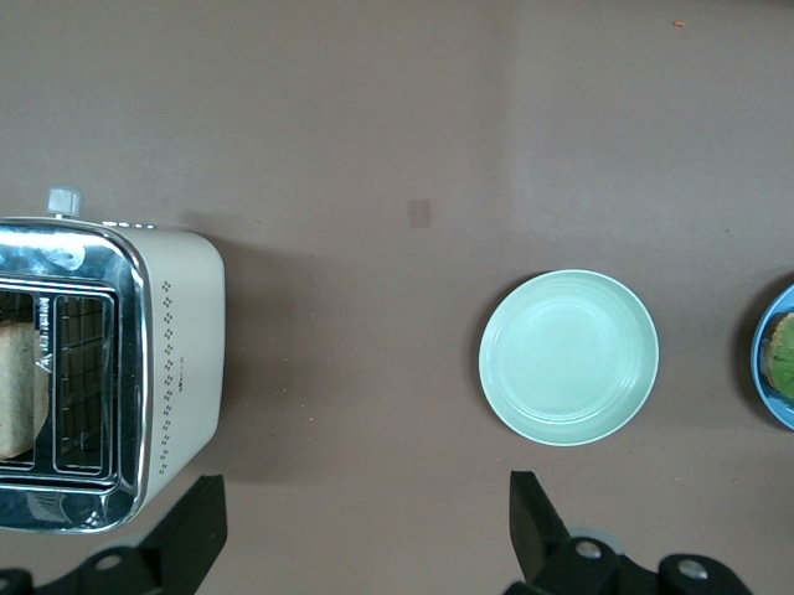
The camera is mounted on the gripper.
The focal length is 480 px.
Would the mint-green plate located at (568,347) get closer to the centre if the camera's view shifted left?
[A] no
[B] yes
-> A
To centre the mint-green plate located at (568,347) in a zoomed-in view, which direction should the image itself be dragged, right or left?
[A] left
[B] right
-> A
Is the toaster closer to the image's right edge than to its left edge?
[A] no
[B] yes
-> A
